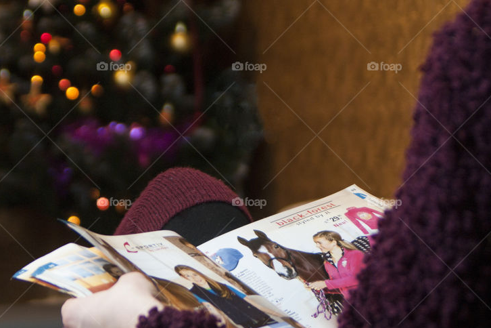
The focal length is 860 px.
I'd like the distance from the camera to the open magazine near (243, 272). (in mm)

The depth is 827 mm.

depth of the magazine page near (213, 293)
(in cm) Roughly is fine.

I'd estimate 75 cm.

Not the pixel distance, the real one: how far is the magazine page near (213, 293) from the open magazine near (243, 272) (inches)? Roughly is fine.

Around 3 in, point to point.

